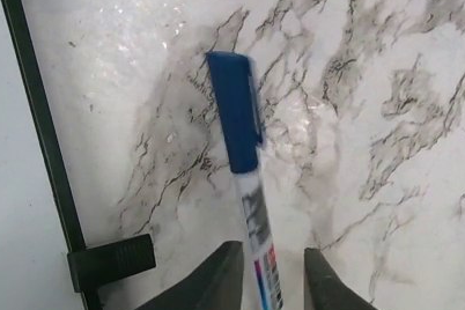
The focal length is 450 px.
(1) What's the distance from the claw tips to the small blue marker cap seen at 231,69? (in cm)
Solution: 7.9 cm.
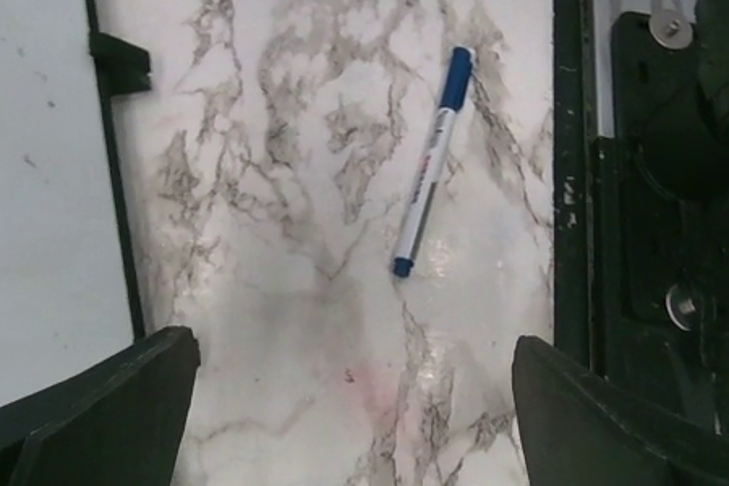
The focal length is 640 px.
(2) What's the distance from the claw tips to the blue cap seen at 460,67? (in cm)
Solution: 26.1 cm.
